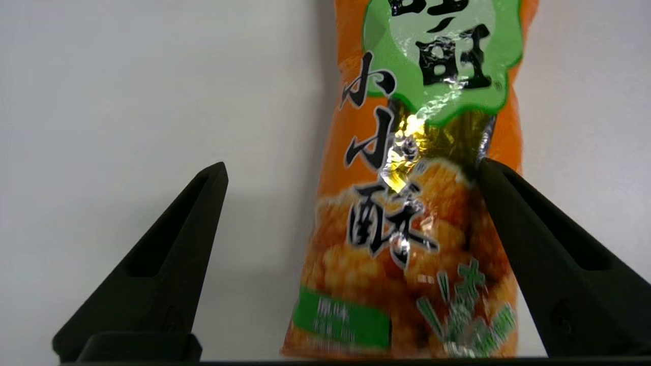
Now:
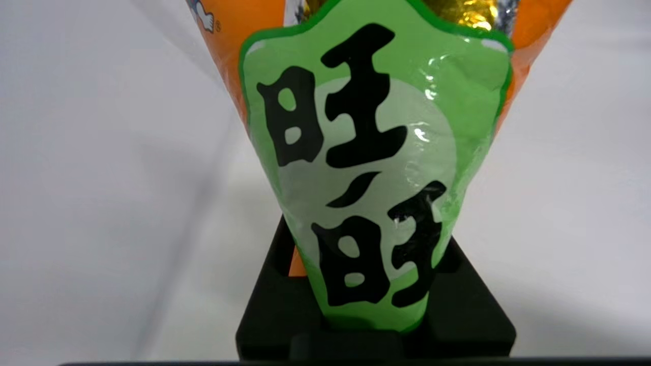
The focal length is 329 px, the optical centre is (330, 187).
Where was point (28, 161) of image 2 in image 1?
out of view
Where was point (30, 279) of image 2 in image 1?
out of view
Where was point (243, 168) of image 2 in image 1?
out of view
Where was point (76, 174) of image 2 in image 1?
out of view
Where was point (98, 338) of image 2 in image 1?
out of view
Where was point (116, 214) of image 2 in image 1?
out of view
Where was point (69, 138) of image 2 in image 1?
out of view
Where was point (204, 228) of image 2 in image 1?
out of view
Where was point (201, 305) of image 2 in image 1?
out of view
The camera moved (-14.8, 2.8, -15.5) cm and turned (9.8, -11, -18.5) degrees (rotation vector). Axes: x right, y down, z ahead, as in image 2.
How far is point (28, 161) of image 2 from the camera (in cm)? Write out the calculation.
Same point in image 1: out of view, so can't triangulate
Depth ≈ 28.3 cm
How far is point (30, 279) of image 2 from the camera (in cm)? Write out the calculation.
Same point in image 1: out of view, so can't triangulate
Depth ≈ 28.6 cm
